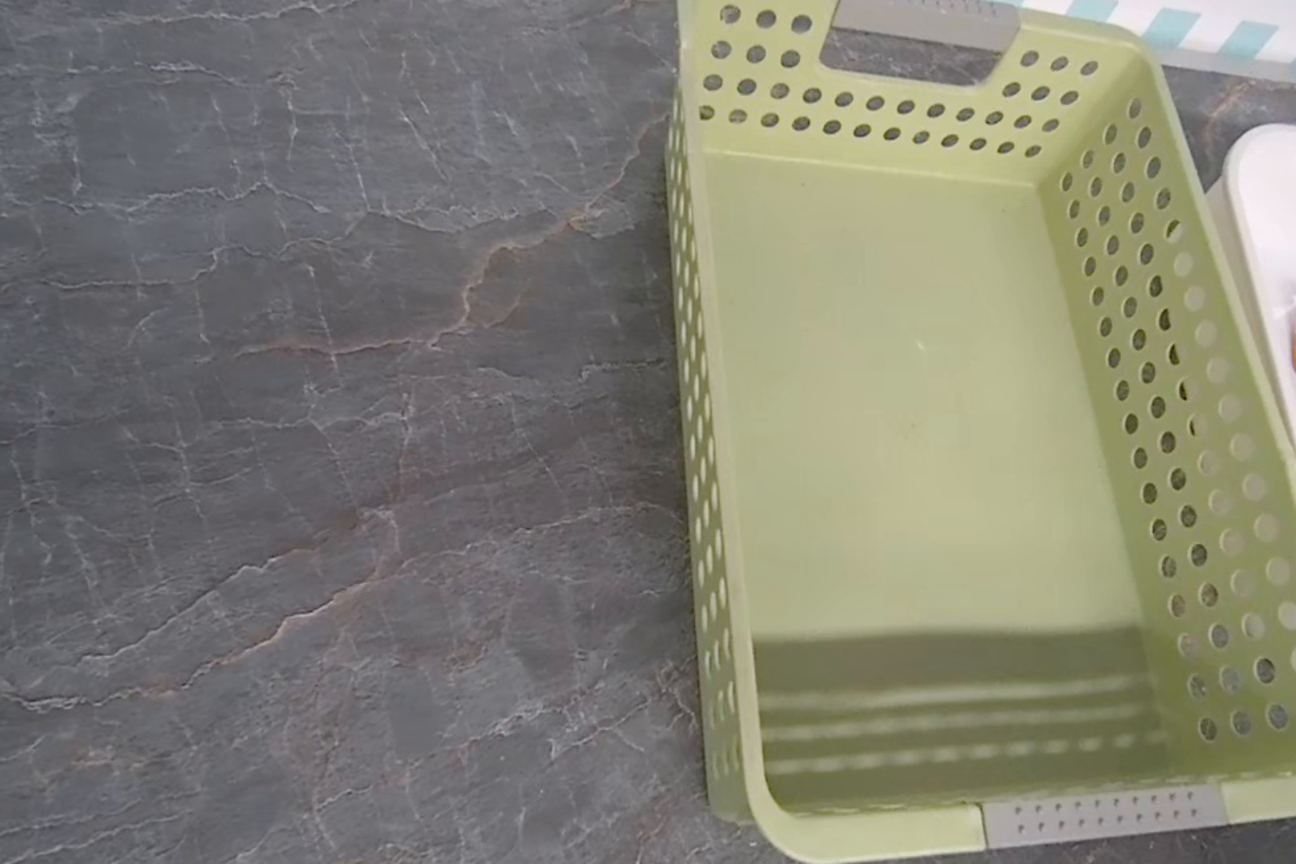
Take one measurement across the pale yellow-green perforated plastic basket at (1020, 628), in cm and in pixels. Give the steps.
Real size ≈ 29.6 cm
Opposite edges: (972, 2), (1050, 841)
Size in pixels = √((1050 − 972)² + (841 − 2)²) = 843 px
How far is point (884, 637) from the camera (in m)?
0.340
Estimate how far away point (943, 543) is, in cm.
36.0
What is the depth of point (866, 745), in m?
0.323
